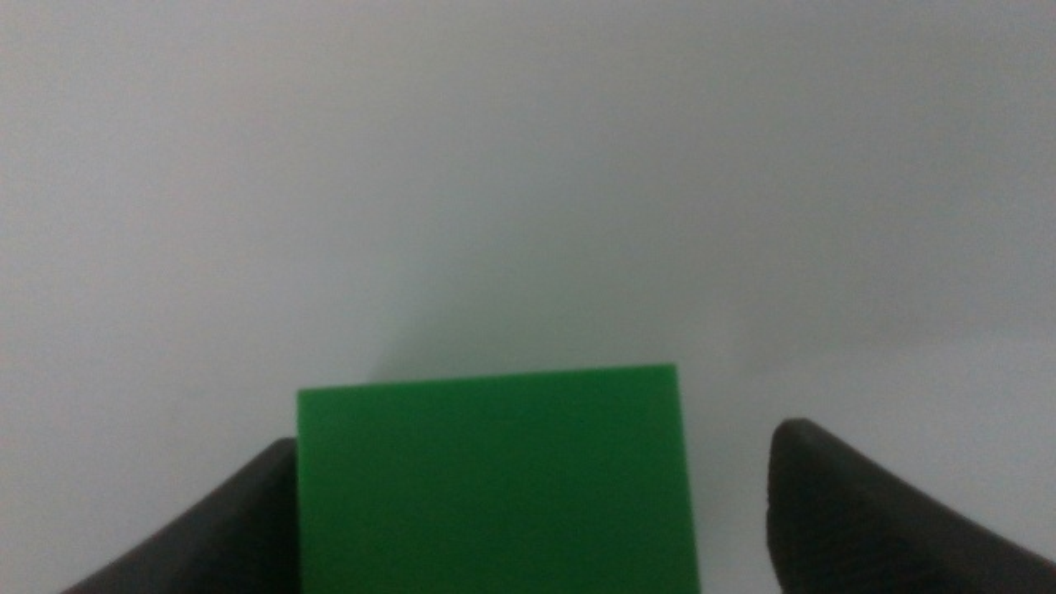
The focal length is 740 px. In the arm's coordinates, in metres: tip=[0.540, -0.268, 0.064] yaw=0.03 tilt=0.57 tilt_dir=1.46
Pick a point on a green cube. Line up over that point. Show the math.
Green cube: at (492, 485)
Spot straight below the gripper: (559, 480)
Gap right in the image ~ -0.011 m
Gap up in the image ~ 0.000 m
Image right, in the arm's axes = (cos(yaw), sin(yaw)) = (cos(0.03), sin(0.03)) = (1.000, 0.030)
Image up, in the arm's axes = (-sin(yaw), cos(yaw)) = (-0.030, 1.000)
Move = gap right * image right + gap up * image up = -0.011 * (1.000, 0.030) + 0.000 * (-0.030, 1.000) = (-0.011, 0.000) m
Goal = tip + move = (0.540, -0.268) + (-0.011, 0.000) = (0.529, -0.268) m
Distance to move = sqrt((-0.011)**2 + 0.000**2) = 0.011 m
Lined up to begin with (within 0.02 m)? 0.011 < 0.02, so yes
